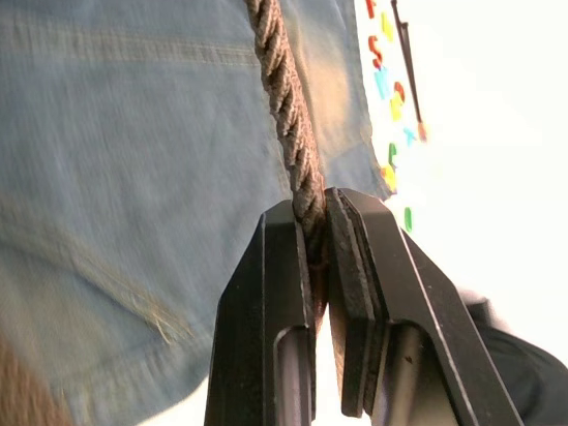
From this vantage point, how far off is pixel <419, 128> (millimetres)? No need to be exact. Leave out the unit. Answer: 654
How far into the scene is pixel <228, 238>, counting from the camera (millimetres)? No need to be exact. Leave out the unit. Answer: 232
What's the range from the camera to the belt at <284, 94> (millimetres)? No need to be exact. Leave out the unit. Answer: 80
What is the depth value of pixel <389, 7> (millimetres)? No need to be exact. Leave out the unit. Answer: 576
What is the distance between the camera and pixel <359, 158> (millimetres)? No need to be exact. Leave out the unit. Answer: 417
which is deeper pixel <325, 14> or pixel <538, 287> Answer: pixel <538, 287>
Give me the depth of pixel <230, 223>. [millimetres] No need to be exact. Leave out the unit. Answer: 235
